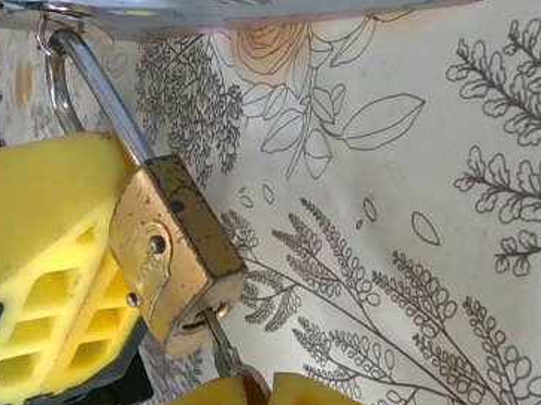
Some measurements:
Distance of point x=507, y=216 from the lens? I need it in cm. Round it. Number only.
8

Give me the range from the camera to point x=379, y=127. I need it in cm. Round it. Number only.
10

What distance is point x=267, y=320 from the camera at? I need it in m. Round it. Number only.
0.14

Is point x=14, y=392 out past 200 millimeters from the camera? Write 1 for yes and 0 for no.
0

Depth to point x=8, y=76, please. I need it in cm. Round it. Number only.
49

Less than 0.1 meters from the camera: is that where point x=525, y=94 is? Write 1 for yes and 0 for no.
1

